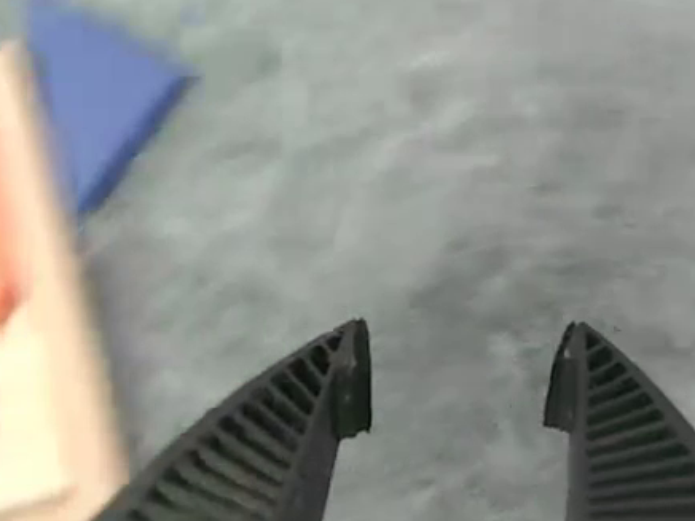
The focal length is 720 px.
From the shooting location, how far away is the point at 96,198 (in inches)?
7.16

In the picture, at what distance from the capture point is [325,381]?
114 millimetres

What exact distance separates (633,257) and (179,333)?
115mm

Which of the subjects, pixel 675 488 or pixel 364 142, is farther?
pixel 364 142

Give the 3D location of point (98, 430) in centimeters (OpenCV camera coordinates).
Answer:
(-5.5, 3.7, 16.8)

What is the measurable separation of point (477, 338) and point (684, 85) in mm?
92

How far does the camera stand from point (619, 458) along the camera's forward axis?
9.5cm

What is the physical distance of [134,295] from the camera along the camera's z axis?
17.9cm

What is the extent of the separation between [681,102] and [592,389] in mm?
116

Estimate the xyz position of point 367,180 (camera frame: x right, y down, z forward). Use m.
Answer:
(0.005, -0.020, 0.184)

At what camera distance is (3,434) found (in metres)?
0.169

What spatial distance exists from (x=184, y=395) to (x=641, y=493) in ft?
0.370

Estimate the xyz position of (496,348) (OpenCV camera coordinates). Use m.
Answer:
(0.037, 0.022, 0.177)

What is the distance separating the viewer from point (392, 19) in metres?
0.193

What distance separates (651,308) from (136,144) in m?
0.136

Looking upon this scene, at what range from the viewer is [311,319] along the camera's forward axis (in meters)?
0.177

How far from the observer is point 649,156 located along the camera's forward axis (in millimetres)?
188

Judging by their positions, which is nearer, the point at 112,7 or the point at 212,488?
the point at 212,488

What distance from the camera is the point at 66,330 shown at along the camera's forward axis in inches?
6.67

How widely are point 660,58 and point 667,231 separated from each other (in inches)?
1.94
